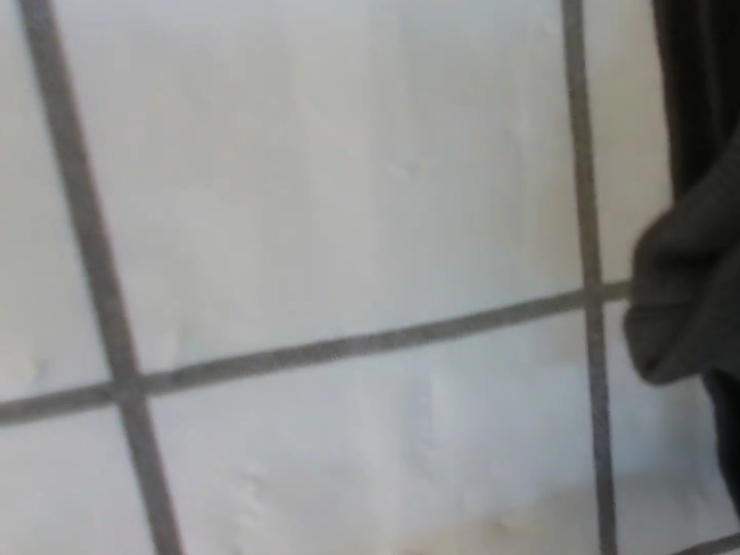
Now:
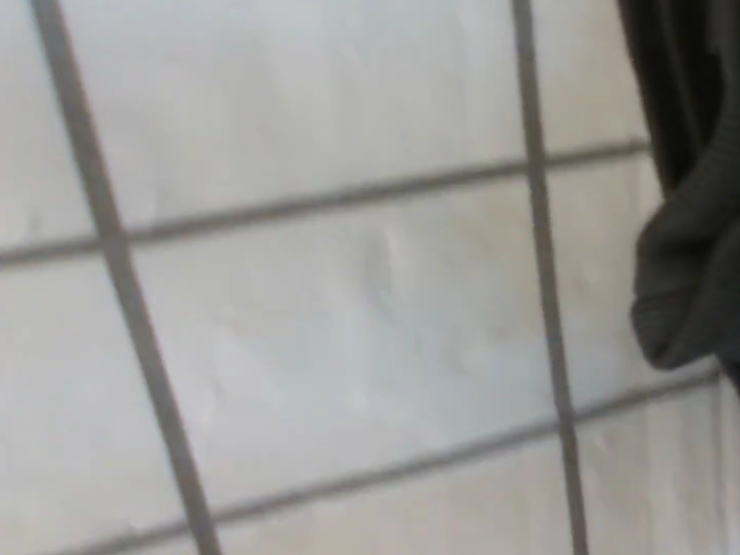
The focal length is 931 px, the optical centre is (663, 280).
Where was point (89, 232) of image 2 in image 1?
[102, 378]
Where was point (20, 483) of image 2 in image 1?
out of view
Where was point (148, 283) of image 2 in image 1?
[164, 434]
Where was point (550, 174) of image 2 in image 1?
[608, 306]
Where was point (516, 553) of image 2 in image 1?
out of view
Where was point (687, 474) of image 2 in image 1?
out of view
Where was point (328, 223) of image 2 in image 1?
[367, 365]
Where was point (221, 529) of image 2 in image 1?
out of view
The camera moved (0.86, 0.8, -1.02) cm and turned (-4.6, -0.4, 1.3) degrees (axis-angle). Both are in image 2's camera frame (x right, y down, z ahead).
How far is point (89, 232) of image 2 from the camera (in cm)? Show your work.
Match in image 1: (102, 378)
Lens distortion: small
With the camera's turn undone = (102, 378) rotated by (4.6, 0.4, -1.3) degrees = (115, 315)
Parallax in y = 315 - 232 = 83 px
Pixels from centre = 315 - 280 = 35 px
Depth = (focal length * move down - pixels from centre * move ahead) / parallax = (931 * 0.8 - 35 * (-1.02)) / 83 = (744.8 - (-35.7)) / 83 = 780.5 / 83 = 9.4 cm
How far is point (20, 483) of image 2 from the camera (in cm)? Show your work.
Match in image 1: out of view, so can't triangulate
Estimated depth ~ 9.8 cm
